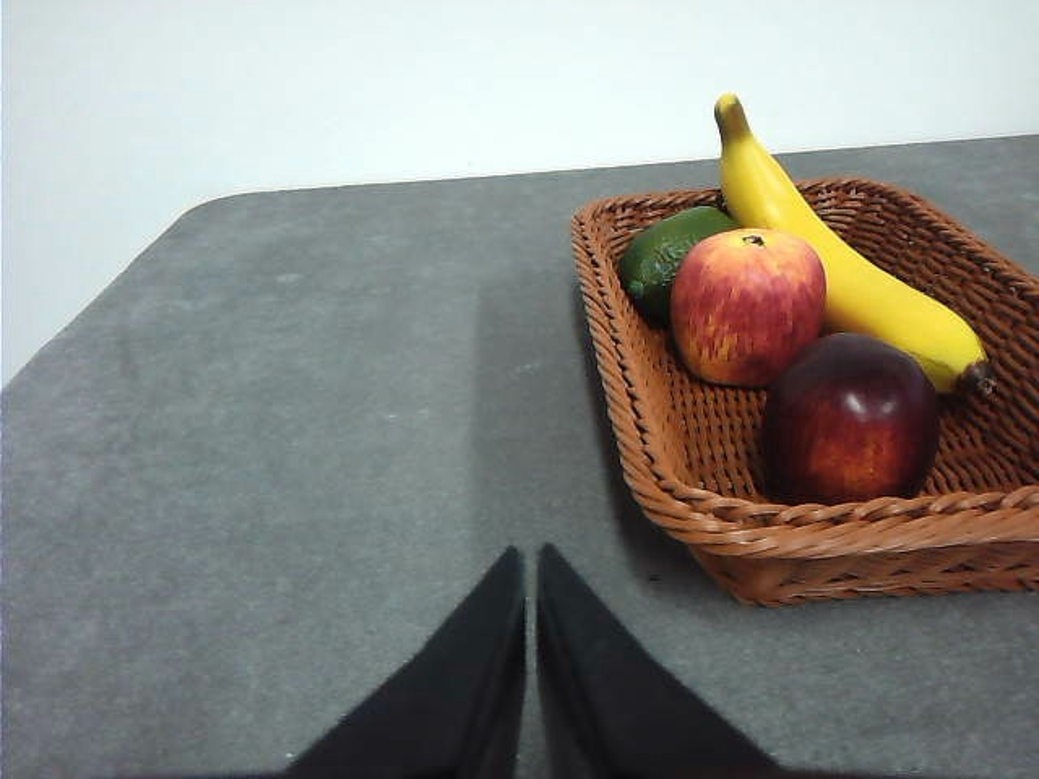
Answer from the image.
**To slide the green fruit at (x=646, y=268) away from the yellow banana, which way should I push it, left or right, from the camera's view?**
Left

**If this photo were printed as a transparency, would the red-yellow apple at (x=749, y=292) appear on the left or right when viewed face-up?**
Right

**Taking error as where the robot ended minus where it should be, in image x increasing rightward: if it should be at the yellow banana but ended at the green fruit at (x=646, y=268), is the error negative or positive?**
Negative

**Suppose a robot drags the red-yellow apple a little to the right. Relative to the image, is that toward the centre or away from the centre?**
Away from the centre

